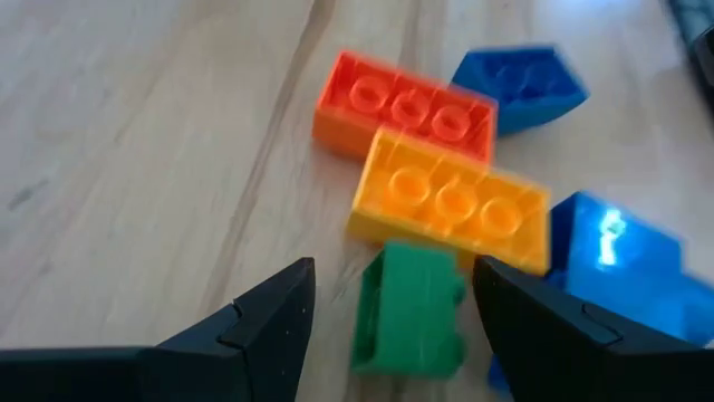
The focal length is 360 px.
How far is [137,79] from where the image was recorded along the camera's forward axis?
0.14 metres

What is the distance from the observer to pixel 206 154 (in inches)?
5.03

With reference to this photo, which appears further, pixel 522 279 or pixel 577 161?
pixel 577 161

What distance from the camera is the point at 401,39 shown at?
0.18 meters

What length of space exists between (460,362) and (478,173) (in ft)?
0.20

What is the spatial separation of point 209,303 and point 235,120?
0.07 m

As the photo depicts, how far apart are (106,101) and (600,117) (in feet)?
0.72

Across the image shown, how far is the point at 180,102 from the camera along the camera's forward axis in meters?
0.13

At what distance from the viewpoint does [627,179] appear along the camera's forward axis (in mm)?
168

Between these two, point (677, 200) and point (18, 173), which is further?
point (677, 200)

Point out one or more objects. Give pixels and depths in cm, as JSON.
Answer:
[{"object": "green brick", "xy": [407, 309], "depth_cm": 8.8}, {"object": "orange brick", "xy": [404, 108], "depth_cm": 13.2}, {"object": "yellow brick", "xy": [451, 209], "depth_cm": 11.5}]

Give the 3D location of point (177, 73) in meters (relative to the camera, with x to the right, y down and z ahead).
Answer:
(-0.071, -0.051, 0.140)

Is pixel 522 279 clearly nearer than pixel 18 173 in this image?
Yes

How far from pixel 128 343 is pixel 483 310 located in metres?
0.10

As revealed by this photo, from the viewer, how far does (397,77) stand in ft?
0.43

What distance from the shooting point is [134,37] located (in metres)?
0.14

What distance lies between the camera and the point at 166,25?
0.15 meters

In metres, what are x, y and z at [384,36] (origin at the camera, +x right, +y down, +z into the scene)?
(0.012, -0.081, 0.174)
